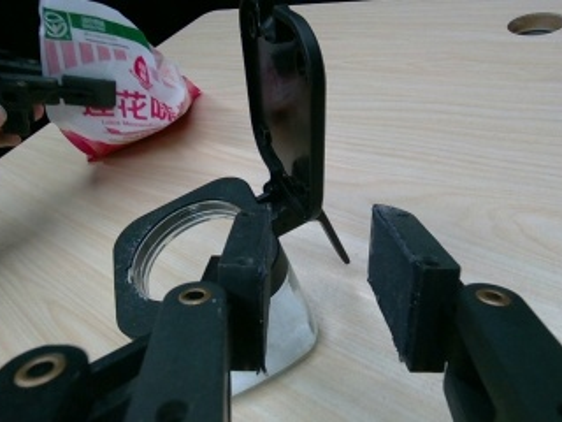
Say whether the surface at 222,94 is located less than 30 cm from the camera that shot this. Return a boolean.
False

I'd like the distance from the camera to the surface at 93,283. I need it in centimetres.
About 29.5 cm.

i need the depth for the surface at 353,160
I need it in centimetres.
About 30.6 cm.

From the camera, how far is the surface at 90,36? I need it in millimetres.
About 305 mm.

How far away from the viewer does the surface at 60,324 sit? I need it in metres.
About 0.277 m.

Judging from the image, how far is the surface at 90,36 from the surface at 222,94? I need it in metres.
About 0.172 m.

